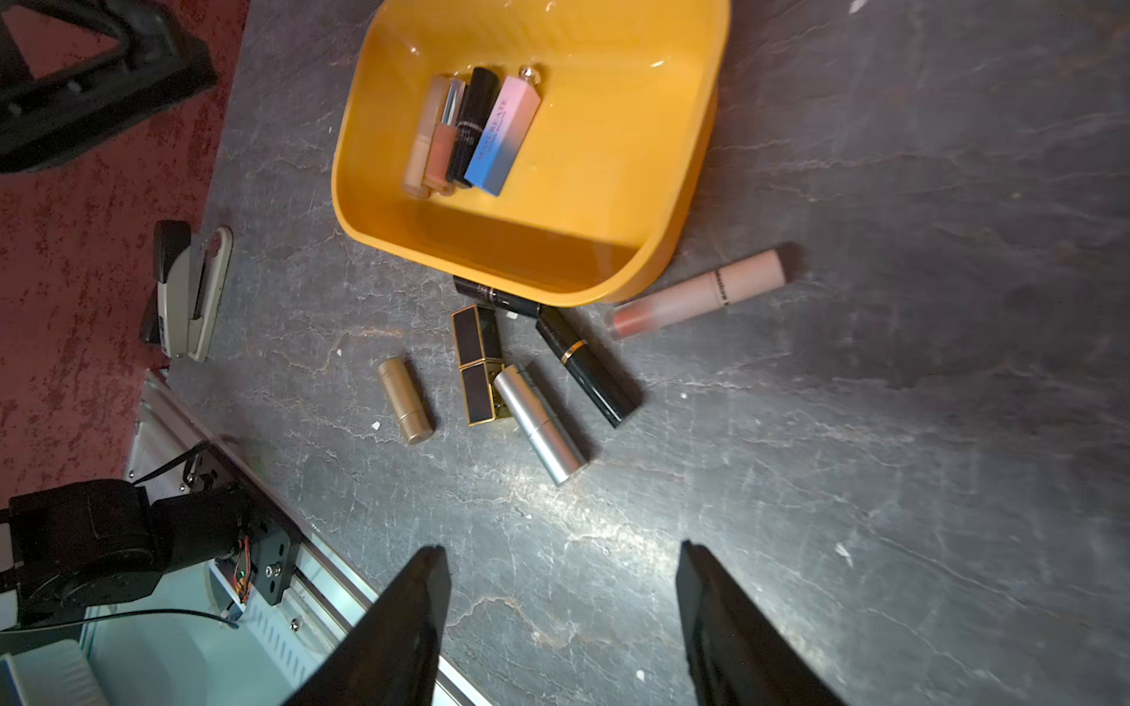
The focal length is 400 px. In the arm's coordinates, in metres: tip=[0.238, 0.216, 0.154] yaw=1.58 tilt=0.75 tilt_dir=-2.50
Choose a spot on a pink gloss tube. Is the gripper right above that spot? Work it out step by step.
Pink gloss tube: pixel (747, 277)
Going straight down, the gripper lands at: (682, 472)
Offset right in the image ≈ 0.038 m
Offset up in the image ≈ 0.094 m
Image right, in the arm's axes = (cos(yaw), sin(yaw)) = (cos(1.58), sin(1.58)) = (-0.009, 1.000)
Image up, in the arm's axes = (-sin(yaw), cos(yaw)) = (-1.000, -0.009)
Move = offset right × image right + offset up × image up = 0.038 × (-0.009, 1.000) + 0.094 × (-1.000, -0.009) = (-0.094, 0.037) m
Target = tip + move = (0.238, 0.216) + (-0.094, 0.037) = (0.144, 0.253) m
Length of the move = √((-0.094)² + 0.037²) = 0.101 m
Lined up (within 0.02 m)? 0.101 ≥ 0.02, so no
